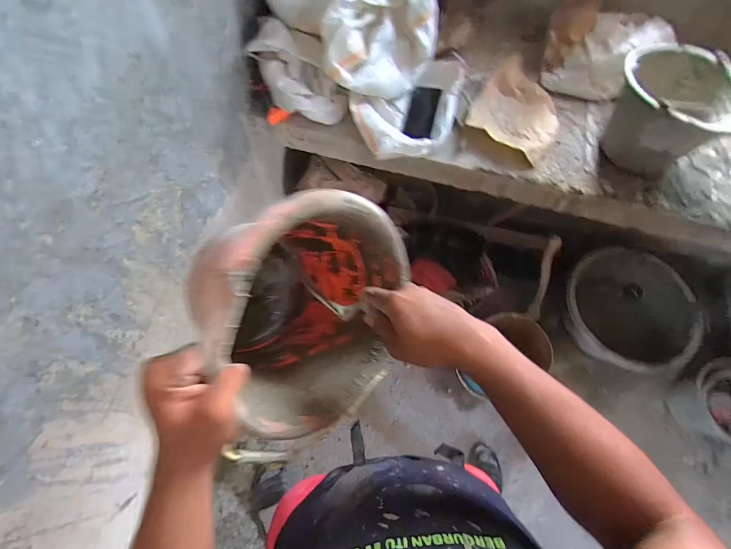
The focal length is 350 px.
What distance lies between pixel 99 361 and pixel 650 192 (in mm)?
1142

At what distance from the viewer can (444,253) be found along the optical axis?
1.449 metres

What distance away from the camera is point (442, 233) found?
1.439 metres

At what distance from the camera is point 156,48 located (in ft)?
1.948

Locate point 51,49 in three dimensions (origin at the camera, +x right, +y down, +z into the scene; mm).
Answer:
(-371, -266, 453)

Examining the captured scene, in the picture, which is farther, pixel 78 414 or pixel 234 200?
pixel 234 200

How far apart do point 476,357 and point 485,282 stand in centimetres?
108.0

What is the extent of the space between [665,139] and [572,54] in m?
0.403

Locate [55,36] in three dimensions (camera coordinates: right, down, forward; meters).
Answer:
(-0.368, -0.283, 0.455)

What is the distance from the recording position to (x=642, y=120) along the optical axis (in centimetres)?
68.0

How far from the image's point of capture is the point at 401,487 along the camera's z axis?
0.396 metres

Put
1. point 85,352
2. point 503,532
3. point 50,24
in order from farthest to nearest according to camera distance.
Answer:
point 85,352 → point 50,24 → point 503,532

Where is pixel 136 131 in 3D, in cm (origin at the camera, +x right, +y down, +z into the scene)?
(-36.4, -22.7, 59.7)

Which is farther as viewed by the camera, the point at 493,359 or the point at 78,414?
the point at 78,414

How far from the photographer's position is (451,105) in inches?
34.08

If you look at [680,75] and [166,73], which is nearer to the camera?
[166,73]

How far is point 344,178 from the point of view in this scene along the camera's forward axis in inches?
40.67

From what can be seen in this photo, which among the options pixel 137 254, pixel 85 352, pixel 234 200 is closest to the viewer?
pixel 85 352

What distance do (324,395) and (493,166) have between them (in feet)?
2.113

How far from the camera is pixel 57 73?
465 mm

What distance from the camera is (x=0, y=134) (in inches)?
16.56

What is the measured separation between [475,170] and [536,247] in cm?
58.3

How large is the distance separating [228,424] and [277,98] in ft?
2.358
